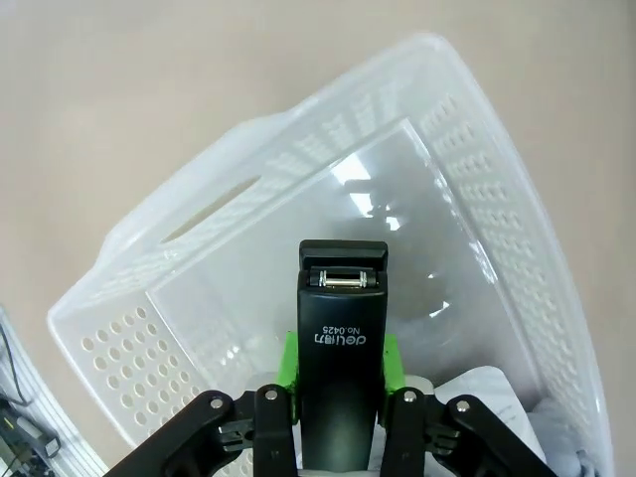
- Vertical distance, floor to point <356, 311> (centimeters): 7.6
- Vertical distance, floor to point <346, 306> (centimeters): 7.6
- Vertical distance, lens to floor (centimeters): 18.8
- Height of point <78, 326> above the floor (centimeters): 6.3
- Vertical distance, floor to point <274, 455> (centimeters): 11.9
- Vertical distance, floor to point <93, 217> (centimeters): 0.0
